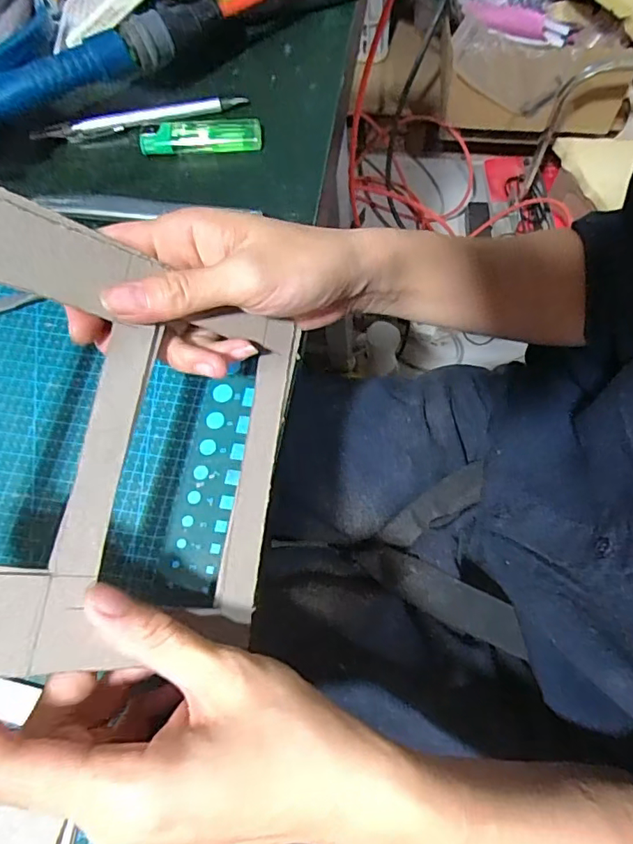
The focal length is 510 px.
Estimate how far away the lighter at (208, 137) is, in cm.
33.8
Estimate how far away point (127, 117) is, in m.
0.341
